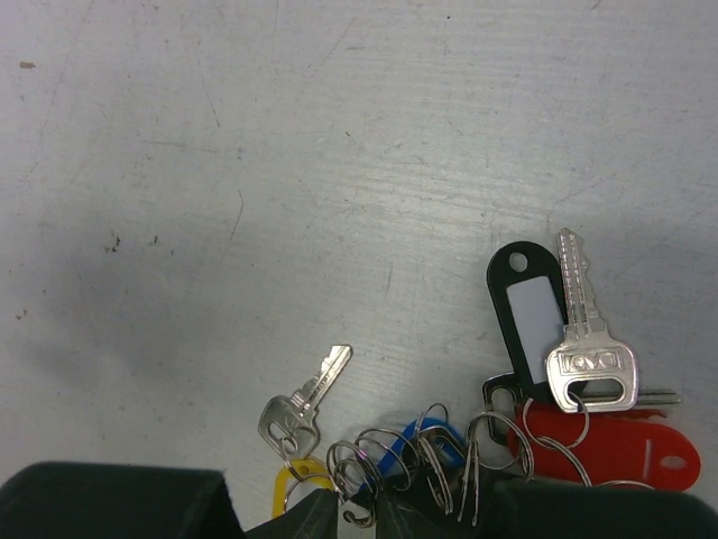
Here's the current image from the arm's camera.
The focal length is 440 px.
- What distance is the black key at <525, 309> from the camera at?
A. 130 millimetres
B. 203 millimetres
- A
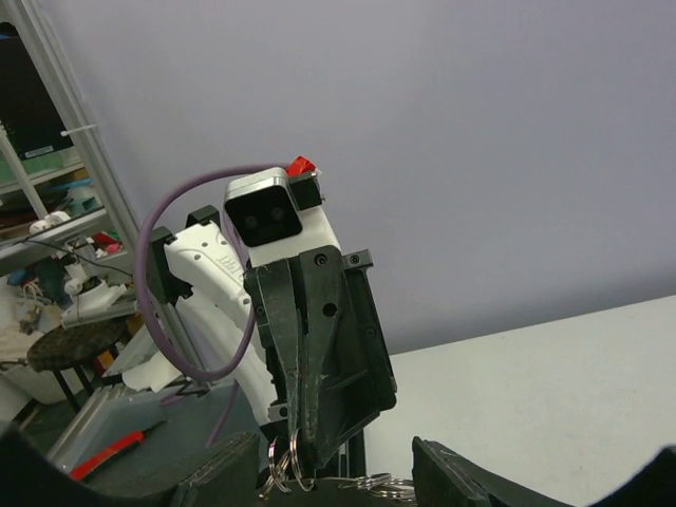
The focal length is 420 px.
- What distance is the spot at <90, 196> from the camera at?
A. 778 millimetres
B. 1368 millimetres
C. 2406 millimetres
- C
